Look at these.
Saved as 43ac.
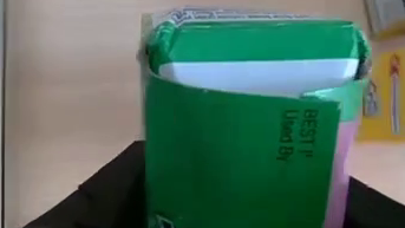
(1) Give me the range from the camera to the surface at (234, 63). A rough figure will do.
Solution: 6 centimetres
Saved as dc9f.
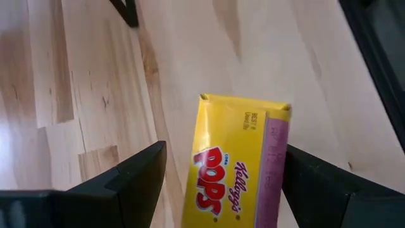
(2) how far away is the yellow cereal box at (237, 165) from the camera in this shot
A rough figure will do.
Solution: 8 centimetres
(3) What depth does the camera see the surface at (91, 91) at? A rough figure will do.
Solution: 23 centimetres
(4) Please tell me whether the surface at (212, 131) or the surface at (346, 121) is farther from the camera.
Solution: the surface at (346, 121)
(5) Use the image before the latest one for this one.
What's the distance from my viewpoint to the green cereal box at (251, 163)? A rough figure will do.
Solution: 6 centimetres
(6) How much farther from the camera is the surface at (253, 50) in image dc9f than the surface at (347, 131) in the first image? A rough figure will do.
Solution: 17 centimetres
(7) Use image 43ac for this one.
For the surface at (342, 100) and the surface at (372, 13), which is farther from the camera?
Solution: the surface at (372, 13)
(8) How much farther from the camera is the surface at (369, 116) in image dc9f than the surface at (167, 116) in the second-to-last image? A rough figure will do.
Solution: 14 centimetres
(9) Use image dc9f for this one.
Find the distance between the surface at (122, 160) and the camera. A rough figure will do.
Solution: 21 centimetres
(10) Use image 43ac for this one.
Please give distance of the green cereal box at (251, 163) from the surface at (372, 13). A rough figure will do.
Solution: 20 centimetres
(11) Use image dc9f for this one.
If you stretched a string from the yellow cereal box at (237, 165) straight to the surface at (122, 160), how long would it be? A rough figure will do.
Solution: 17 centimetres
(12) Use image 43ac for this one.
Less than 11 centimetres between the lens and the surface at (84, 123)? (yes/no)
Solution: no
